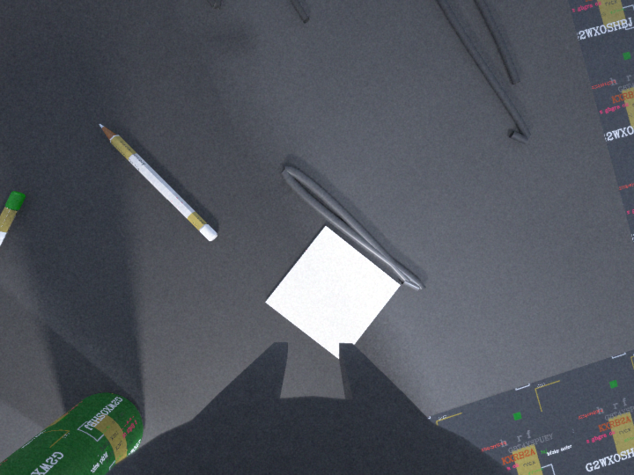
Looking at this photo, what's the depth of the pencil located at [160, 185]?
1. 25 centimeters
2. 13 centimeters
1. 25 centimeters
How much distance separates the camera from the spot at pixel [474, 44]?
1. 49 centimeters
2. 27 centimeters
3. 15 centimeters
4. 8 centimeters
2. 27 centimeters
what's the real distance the tile located at [332, 292] to the pencil located at [160, 185]
1. 23 centimeters
2. 15 centimeters
2. 15 centimeters
How far does the tile located at [332, 292] lie from the point of view of this shot?
1. 16 centimeters
2. 72 centimeters
3. 26 centimeters
4. 43 centimeters
3. 26 centimeters
